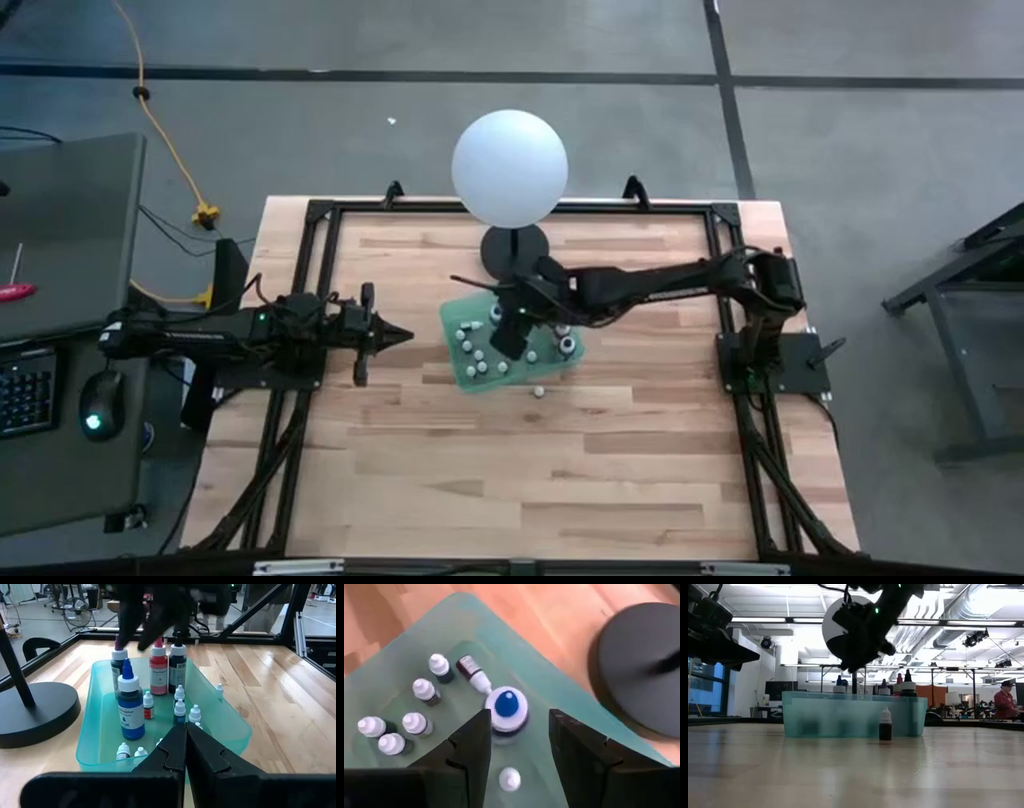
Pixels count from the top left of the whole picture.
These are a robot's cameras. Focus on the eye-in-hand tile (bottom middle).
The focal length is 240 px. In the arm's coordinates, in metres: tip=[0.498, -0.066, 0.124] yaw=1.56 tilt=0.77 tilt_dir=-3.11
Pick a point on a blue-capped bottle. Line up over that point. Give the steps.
Blue-capped bottle: at (505, 708)
Going straight down, the gripper lands at: (516, 751)
Error right in the image ≈ -0.008 m
Error up in the image ≈ 0.015 m
Image right, in the arm's axes = (cos(yaw), sin(yaw)) = (cos(1.56), sin(1.56)) = (0.011, 1.000)
Image up, in the arm's axes = (-sin(yaw), cos(yaw)) = (-1.000, 0.011)
Move = error right × image right + error up × image up = -0.008 × (0.011, 1.000) + 0.015 × (-1.000, 0.011) = (-0.015, -0.008) m
New position = tip + move = (0.498, -0.066) + (-0.015, -0.008) = (0.483, -0.074) m
Distance to move = √((-0.015)² + (-0.008)²) = 0.017 m
Already lined up (within 0.02 m)? 0.017 < 0.02, so yes
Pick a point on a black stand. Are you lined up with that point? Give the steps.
Black stand: at (663, 670)
Going straight down, the gripper lands at: (516, 751)
Error right in the image ≈ 0.148 m
Error up in the image ≈ 0.075 m
Image right, in the arm's axes = (cos(yaw), sin(yaw)) = (cos(1.56), sin(1.56)) = (0.011, 1.000)
Image up, in the arm's axes = (-sin(yaw), cos(yaw)) = (-1.000, 0.011)
Move = error right × image right + error up × image up = 0.148 × (0.011, 1.000) + 0.075 × (-1.000, 0.011) = (-0.073, 0.149) m
New position = tip + move = (0.498, -0.066) + (-0.073, 0.149) = (0.425, 0.083) m
Distance to move = √((-0.073)² + 0.149²) = 0.166 m
Lined up (within 0.02 m)? 0.166 ≥ 0.02, so no
